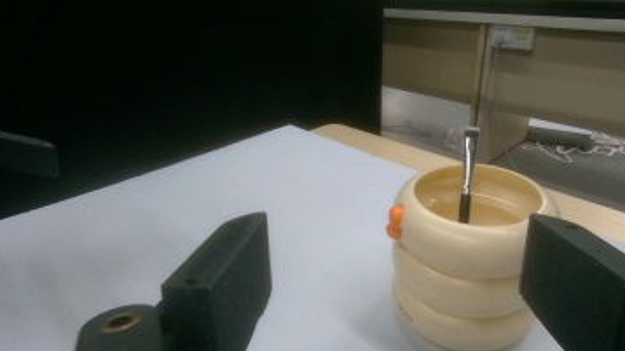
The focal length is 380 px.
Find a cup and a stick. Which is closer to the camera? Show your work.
Cup: pixel (467, 257), depth ≈ 20.7 cm
Stick: pixel (467, 175), depth ≈ 26.3 cm
Comparison: 20.7 < 26.3
Answer: cup
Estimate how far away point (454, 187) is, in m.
0.28
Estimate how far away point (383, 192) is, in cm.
44.5
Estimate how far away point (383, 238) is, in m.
0.37
